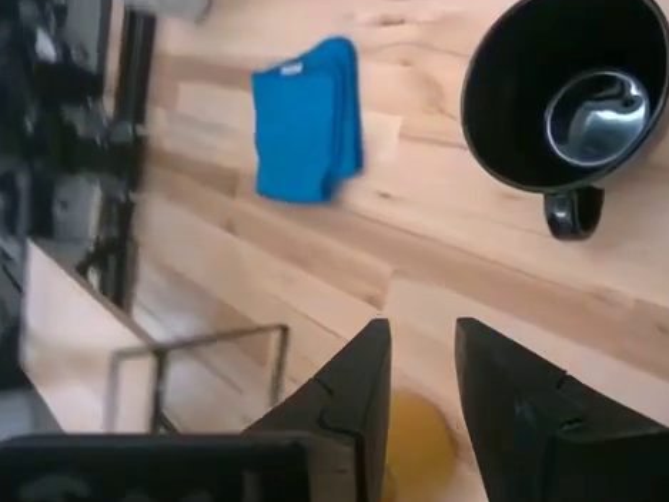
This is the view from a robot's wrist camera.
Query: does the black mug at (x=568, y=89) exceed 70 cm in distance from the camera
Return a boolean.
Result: false
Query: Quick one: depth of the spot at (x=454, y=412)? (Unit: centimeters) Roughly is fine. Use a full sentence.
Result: The depth of the spot at (x=454, y=412) is 37 cm.
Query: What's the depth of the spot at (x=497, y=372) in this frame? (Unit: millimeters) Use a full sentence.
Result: The range from the camera to the spot at (x=497, y=372) is 75 mm.
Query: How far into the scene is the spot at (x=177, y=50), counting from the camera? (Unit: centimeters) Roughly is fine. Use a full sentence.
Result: Along the camera's viewing axis, the spot at (x=177, y=50) is 70 cm out.
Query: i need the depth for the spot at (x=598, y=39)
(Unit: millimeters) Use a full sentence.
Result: From where the picture was taken, the spot at (x=598, y=39) is about 263 mm away.
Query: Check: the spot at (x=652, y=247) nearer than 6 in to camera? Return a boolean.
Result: false
